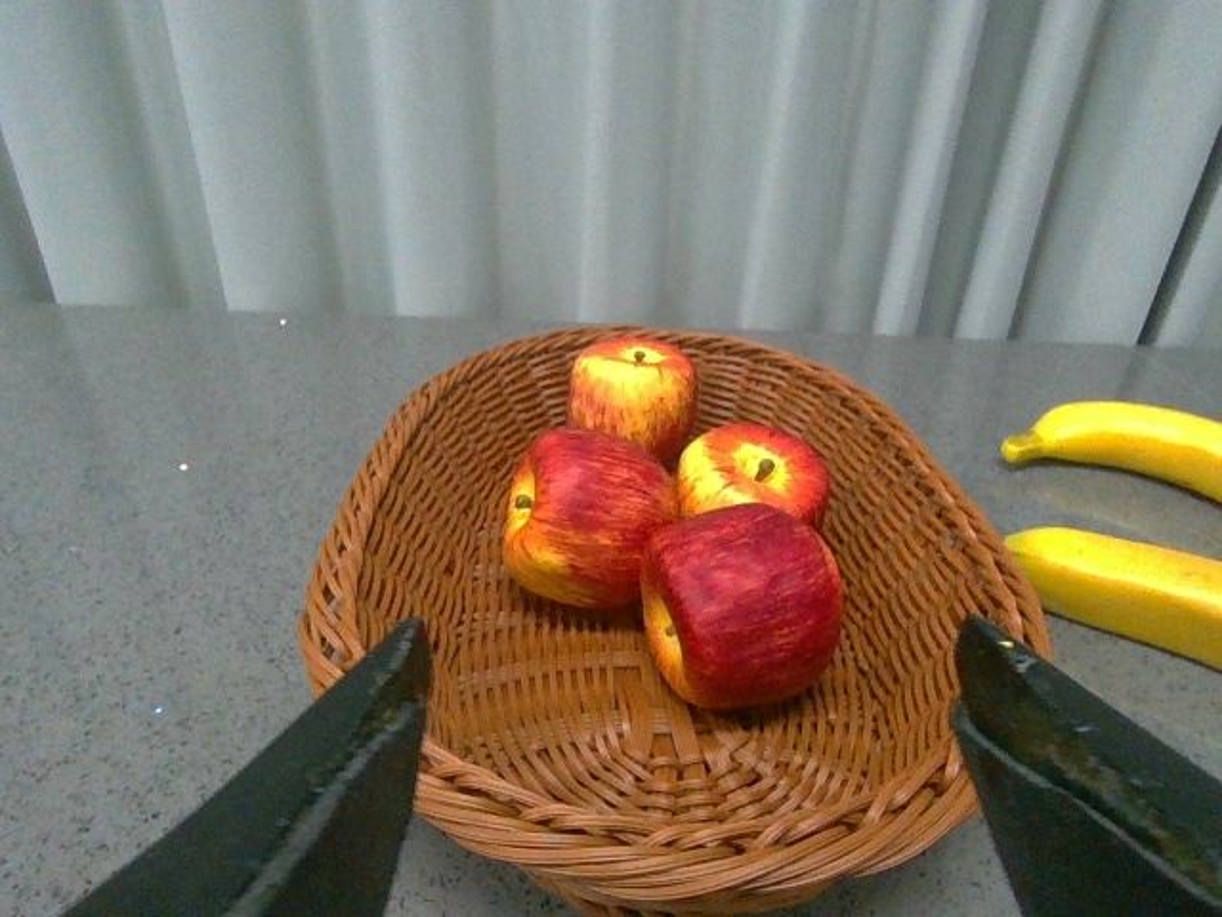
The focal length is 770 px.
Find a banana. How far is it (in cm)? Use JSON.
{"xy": [1138, 591], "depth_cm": 32.0}
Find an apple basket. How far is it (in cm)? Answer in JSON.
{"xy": [638, 801], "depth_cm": 23.9}
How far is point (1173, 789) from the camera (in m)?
0.07
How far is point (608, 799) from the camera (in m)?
0.24
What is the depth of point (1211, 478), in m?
0.43
